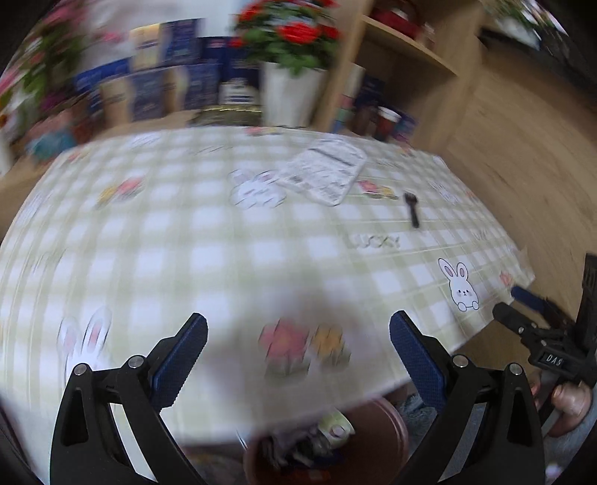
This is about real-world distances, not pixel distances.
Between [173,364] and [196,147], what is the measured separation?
0.410 meters

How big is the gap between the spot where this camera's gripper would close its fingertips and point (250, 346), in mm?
81

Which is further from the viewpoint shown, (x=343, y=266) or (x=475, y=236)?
(x=475, y=236)

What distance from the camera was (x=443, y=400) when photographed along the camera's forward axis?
0.052m

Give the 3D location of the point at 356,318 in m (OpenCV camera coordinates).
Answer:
(0.060, 0.071, 0.219)

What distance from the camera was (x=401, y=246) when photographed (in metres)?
0.307

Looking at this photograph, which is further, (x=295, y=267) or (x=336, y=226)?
(x=336, y=226)

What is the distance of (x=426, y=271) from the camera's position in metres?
0.286

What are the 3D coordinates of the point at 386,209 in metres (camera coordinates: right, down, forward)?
(0.150, -0.066, 0.362)

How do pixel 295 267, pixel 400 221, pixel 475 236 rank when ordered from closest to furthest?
pixel 295 267, pixel 400 221, pixel 475 236

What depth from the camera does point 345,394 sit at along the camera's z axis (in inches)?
6.58

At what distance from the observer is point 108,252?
199 millimetres

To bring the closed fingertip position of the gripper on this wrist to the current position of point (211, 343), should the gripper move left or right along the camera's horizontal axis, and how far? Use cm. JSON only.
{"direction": "left", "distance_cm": 7.3}

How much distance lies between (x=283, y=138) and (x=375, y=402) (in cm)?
54.4

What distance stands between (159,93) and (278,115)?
37.8 centimetres

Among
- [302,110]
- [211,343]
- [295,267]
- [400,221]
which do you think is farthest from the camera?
[302,110]

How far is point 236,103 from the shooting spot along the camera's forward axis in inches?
26.37

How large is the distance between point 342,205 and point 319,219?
0.186 ft

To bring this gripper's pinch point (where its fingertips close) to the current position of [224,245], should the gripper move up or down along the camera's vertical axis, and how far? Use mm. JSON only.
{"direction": "up", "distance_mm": 38}

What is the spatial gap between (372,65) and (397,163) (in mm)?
573

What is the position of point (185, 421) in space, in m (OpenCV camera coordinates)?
(-0.087, 0.135, 0.125)

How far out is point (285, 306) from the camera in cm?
21.4

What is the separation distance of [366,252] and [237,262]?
0.159 meters

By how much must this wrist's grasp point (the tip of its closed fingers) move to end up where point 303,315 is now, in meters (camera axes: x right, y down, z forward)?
(0.006, 0.029, 0.081)

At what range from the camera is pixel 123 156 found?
12.78 inches

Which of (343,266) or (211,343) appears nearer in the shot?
(211,343)

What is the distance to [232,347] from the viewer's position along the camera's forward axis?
17.7 centimetres
